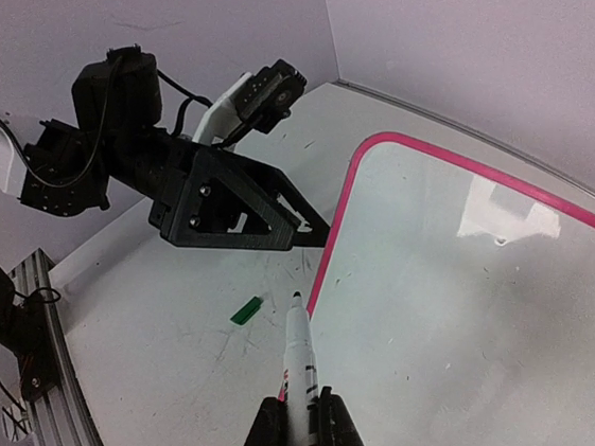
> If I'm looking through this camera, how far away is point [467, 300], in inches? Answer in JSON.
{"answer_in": 6.9}
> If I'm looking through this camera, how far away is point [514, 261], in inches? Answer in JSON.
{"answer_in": 6.2}
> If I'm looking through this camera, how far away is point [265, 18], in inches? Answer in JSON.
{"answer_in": 26.1}
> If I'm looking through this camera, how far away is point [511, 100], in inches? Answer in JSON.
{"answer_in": 19.7}
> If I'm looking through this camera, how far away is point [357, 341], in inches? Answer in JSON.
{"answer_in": 8.8}
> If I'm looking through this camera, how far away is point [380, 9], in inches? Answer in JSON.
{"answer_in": 24.0}
